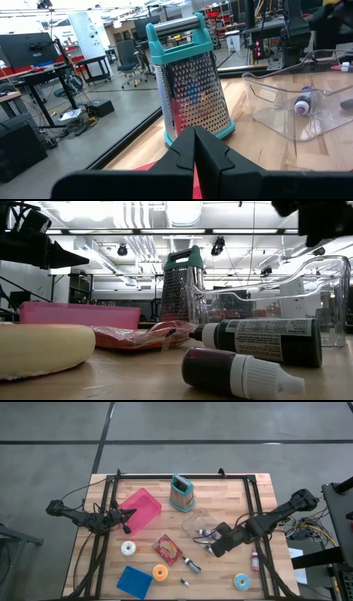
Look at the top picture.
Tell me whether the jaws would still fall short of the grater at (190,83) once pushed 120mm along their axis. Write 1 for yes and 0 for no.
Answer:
1
